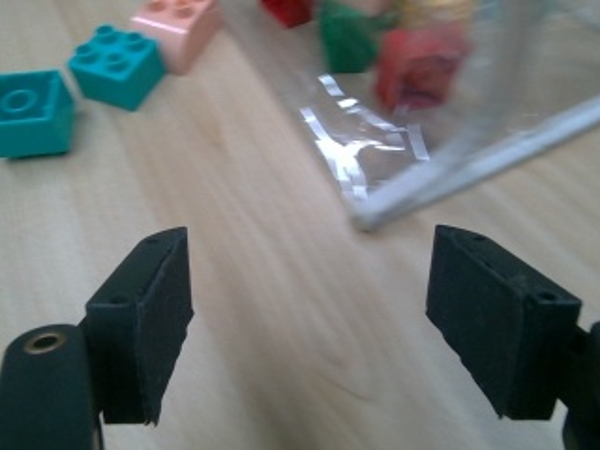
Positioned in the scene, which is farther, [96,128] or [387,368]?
[96,128]

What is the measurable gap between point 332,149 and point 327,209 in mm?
32

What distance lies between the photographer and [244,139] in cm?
18.5

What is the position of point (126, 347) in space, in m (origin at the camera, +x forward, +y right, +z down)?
(0.062, -0.027, 0.019)

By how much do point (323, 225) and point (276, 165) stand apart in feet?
0.117

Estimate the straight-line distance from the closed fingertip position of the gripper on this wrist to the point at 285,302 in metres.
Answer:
0.040

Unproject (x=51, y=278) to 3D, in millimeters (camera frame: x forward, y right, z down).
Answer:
(145, -92, 20)

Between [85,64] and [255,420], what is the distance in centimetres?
16.7

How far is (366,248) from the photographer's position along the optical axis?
0.159 meters

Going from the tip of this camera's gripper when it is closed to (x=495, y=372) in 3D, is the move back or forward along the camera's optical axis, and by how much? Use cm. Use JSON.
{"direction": "back", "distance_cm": 3.9}

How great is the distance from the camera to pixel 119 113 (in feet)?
0.623

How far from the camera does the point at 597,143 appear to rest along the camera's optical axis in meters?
0.193

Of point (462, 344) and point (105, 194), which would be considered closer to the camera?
point (462, 344)

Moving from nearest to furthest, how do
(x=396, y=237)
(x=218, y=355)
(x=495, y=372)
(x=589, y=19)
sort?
(x=495, y=372) → (x=218, y=355) → (x=396, y=237) → (x=589, y=19)

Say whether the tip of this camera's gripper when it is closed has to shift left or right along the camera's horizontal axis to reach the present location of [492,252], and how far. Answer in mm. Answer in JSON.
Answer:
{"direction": "right", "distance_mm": 35}

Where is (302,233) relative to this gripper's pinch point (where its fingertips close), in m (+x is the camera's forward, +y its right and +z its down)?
(0.048, -0.001, -0.003)

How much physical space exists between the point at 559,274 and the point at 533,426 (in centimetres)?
6.2

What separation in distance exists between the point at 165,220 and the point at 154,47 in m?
0.088

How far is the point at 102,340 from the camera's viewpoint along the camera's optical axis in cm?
6.2

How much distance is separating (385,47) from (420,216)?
79mm

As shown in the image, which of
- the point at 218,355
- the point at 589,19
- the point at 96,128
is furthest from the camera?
the point at 589,19

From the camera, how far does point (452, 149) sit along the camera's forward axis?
0.146 m

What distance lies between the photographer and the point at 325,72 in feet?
0.691

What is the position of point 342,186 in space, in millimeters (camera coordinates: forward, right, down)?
(173, 17, -16)

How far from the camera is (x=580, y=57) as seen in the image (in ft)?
0.739

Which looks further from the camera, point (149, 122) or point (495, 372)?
point (149, 122)

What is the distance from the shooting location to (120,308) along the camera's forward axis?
0.200 ft
